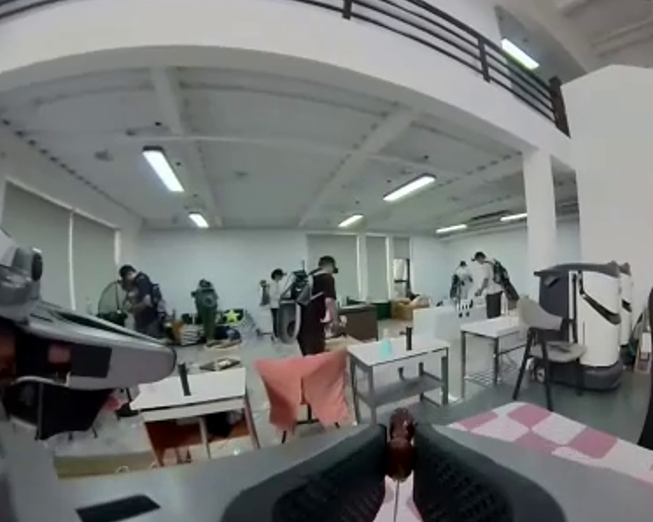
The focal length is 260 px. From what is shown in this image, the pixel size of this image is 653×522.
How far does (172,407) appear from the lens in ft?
4.158

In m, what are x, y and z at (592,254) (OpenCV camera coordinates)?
(3.204, -0.184, 2.228)

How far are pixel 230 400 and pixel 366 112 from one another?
8.610 feet

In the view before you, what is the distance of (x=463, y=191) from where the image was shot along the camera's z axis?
4.581m

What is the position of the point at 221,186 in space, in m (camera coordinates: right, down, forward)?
(-1.733, -1.211, 4.404)

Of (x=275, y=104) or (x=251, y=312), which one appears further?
(x=251, y=312)

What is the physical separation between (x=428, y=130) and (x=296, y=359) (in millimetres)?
2655

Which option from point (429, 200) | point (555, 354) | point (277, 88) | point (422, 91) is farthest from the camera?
point (429, 200)

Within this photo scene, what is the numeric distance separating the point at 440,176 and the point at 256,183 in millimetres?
2925

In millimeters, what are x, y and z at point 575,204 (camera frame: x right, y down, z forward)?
(5065, -1408, 4003)

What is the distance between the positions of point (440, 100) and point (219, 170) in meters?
3.076

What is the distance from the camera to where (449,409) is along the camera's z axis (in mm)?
1791

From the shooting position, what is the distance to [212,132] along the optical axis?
2804 millimetres

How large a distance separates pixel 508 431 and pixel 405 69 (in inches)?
88.51

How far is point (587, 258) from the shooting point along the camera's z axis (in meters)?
2.300

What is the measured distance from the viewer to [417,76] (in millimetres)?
1759

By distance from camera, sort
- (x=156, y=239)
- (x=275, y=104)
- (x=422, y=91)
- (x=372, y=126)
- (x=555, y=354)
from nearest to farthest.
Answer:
(x=555, y=354)
(x=422, y=91)
(x=275, y=104)
(x=372, y=126)
(x=156, y=239)

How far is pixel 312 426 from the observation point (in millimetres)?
2039

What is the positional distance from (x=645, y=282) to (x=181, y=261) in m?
8.355

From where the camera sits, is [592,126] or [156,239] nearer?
[592,126]

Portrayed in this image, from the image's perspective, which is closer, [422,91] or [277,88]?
[422,91]

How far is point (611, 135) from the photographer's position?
6.335 feet

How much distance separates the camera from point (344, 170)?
373.0cm
